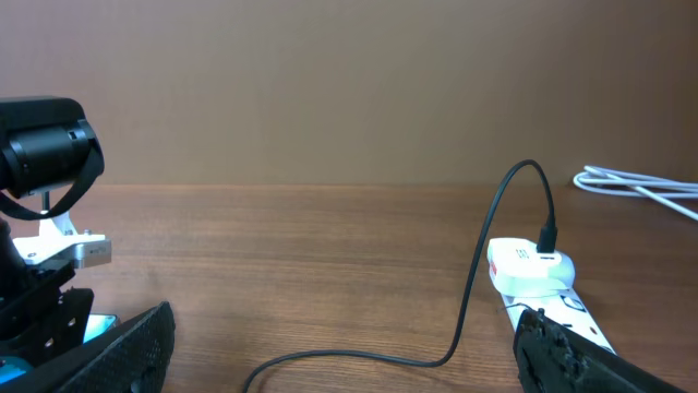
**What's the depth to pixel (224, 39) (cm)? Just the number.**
56.1

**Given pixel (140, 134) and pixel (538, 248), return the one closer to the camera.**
pixel (538, 248)

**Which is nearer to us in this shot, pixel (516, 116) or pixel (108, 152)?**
pixel (516, 116)

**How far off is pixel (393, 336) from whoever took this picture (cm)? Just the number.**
32.9

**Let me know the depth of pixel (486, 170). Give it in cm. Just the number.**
61.3

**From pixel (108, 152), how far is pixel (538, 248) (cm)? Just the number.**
73.5

